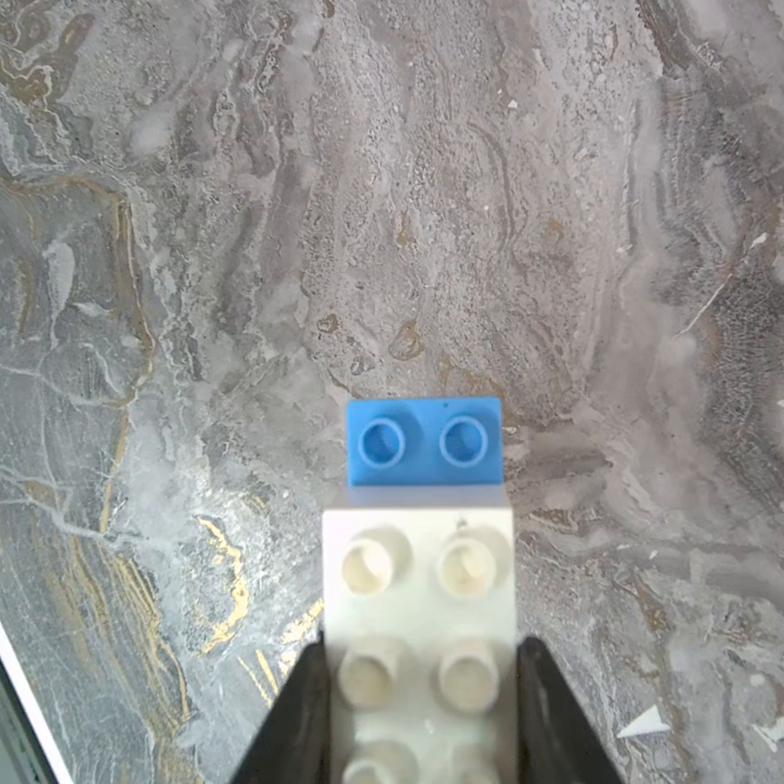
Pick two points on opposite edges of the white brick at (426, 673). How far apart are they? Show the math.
True size: about 2.9 cm
Edge pixels: (333, 675), (514, 672)
Size in pixels = sqrt((514 - 333)^2 + (675 - 672)^2) = 181 px
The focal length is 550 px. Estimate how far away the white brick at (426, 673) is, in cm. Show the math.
Depth = focal length * true size / size in pixels = 550 * 2.9 / 181 = 8.8 cm
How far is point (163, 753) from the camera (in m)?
0.228
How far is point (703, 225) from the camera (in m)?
0.222
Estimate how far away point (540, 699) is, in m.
0.078
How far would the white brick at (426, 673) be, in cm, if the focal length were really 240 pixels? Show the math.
Depth = focal length * true size / size in pixels = 240 * 2.9 / 181 = 3.8 cm
